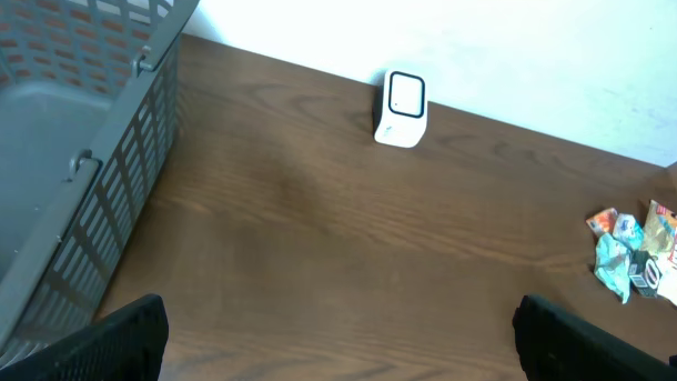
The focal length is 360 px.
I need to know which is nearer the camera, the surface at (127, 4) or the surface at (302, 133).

The surface at (127, 4)

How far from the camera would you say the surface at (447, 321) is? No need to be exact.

About 55 centimetres

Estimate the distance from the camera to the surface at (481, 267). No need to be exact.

About 62 centimetres

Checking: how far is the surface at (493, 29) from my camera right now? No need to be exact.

About 63 centimetres

